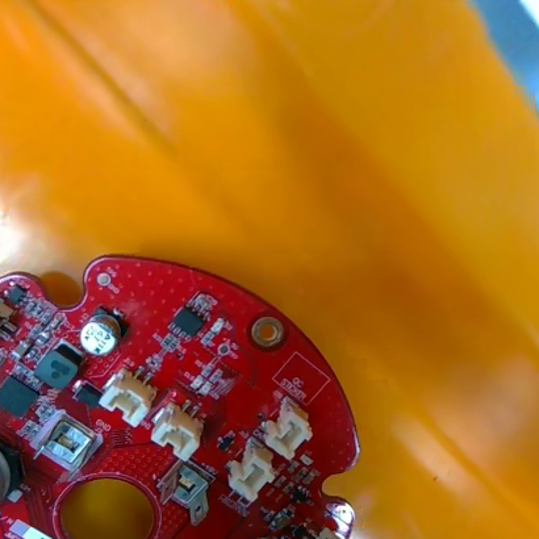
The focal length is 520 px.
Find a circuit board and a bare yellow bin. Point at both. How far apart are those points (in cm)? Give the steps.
Circuit board: pixel (174, 385), depth ~ 10.1 cm
Bare yellow bin: pixel (342, 129), depth ~ 11.1 cm
Gap across the image ~ 6.4 cm
Depth gap = 11.1 - 10.1 = 1.0 cm
Total distance = sqrt(gap across the image**2 + depth gap**2) = sqrt(6.4**2 + 1.0**2) = 6.5 cm
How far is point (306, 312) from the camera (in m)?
0.12
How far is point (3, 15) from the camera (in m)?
0.10
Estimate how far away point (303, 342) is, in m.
0.10
